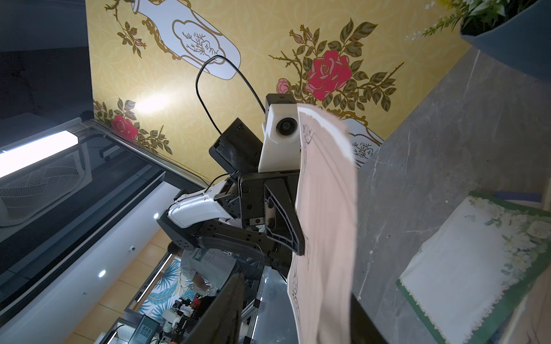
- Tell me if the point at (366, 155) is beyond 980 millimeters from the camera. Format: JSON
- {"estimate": false}
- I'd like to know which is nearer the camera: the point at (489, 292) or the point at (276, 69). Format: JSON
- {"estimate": "point at (489, 292)"}
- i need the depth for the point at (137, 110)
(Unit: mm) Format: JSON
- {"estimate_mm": 705}
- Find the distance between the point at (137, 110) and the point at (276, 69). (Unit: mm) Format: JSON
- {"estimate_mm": 543}
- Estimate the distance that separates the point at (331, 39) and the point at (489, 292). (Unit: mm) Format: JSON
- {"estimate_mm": 514}
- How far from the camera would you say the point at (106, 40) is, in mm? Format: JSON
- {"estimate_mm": 589}
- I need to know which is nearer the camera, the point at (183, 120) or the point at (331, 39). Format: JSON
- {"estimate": "point at (331, 39)"}
